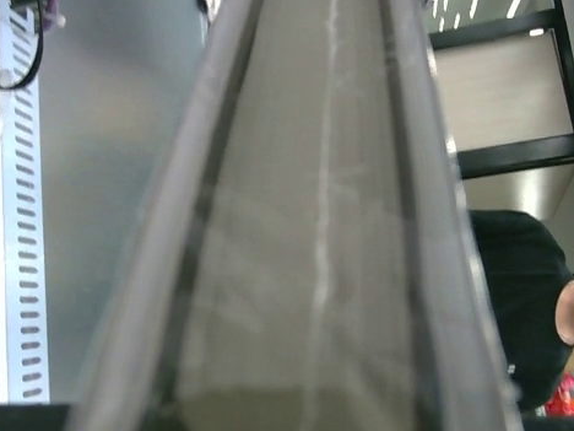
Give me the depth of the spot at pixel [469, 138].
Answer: 12.6 feet
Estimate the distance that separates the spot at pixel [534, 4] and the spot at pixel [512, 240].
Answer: 11.0 feet
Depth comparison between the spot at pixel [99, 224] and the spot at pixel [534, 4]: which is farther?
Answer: The spot at pixel [534, 4]
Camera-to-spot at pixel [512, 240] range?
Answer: 4.0 feet
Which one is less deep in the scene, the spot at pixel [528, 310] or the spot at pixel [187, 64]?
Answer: The spot at pixel [187, 64]
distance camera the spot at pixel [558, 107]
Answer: 12.0 feet
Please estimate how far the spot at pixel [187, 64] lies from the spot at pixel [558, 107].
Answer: 12.2 feet
